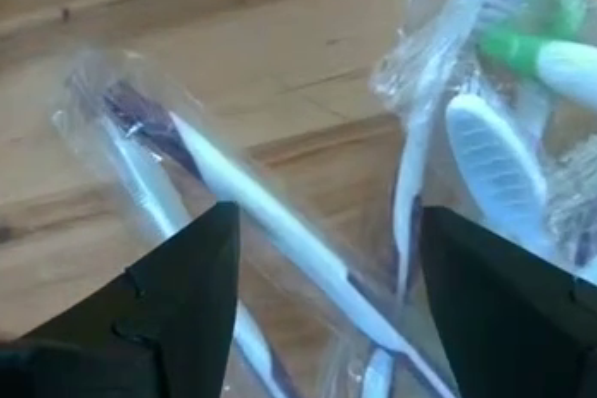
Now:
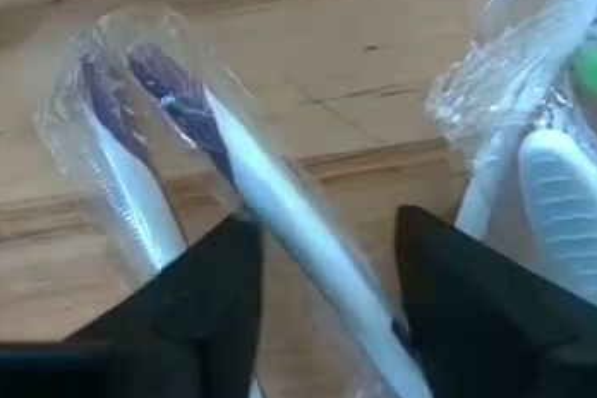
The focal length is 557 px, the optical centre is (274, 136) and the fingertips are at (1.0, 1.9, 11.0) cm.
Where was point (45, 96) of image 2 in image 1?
[64, 103]
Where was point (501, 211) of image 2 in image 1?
[434, 161]
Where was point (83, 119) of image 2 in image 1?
[97, 121]
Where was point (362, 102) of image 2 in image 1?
[328, 87]
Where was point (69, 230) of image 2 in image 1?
[87, 219]
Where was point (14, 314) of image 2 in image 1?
[42, 301]
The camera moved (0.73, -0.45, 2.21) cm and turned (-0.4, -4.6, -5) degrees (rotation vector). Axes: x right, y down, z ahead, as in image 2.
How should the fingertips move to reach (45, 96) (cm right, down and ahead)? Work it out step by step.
Match in image 1: (64, 103)
Lens distortion: small
Corrected for the turn = (64, 103) rotated by (0.4, 4.6, 5) degrees = (117, 84)
Parallax in x = 117 − 45 = 72 px
Pixels from centre = 117 − 274 = -157 px
Depth = (focal length × move right − pixels from centre × move ahead) / parallax = (557 × 0.73 − (-157) × 2.21) / 72 = (406.61 − (-346.97)) / 72 = 753.58 / 72 = 10.5 cm
Right of the camera = (x − centre x) × depth / focal length = (45 − 274) × 10.5 / 557 = -4.3 cm
Down from the camera = (y − centre y) × depth / focal length = (96 − 136) × 10.5 / 557 = -0.8 cm
Offset = (right, down, depth) − fingertips = (-4.3, -0.8, 10.5) − (1.0, 1.9, 11.0) = (-5.3, -2.7, -0.5) cm
Between the fingers? no
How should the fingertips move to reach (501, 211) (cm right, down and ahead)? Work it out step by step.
Match in image 1: (434, 161)
Lens distortion: small
Corrected for the turn = (434, 161) rotated by (0.4, 4.6, 5) degrees = (481, 174)
Parallax in y = 174 − 211 = -37 px
Pixels from centre = 174 − 136 = 38 px
Depth = (focal length × move down − pixels from centre × move ahead) / parallax = (557 × (-0.45) − 38 × 2.21) / (-37) = (-250.65 − 83.98) / (-37) = -334.63 / (-37) = 9.0 cm
Right of the camera = (x − centre x) × depth / focal length = (501 − 274) × 9.0 / 557 = 3.7 cm
Down from the camera = (y − centre y) × depth / focal length = (211 − 136) × 9.0 / 557 = 1.2 cm
Offset = (right, down, depth) − fingertips = (3.7, 1.2, 9.0) − (1.0, 1.9, 11.0) = (2.7, -0.7, -2.0) cm
Between the fingers? maybe
